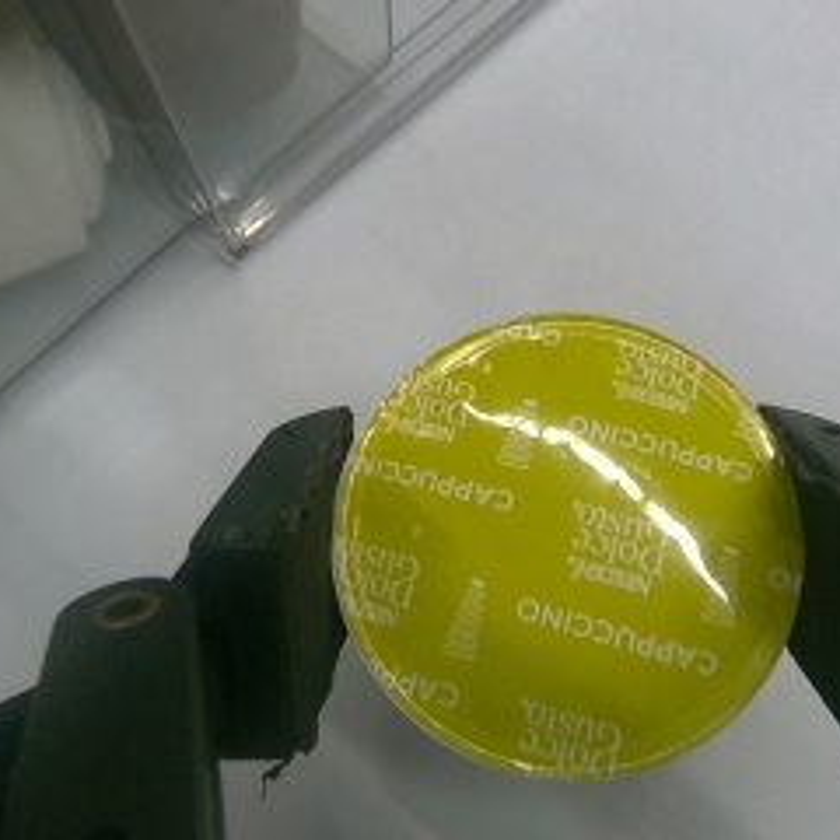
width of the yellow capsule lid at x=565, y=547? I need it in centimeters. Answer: 4.6 cm.
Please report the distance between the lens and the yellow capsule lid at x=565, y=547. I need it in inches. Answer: 2.9 in.
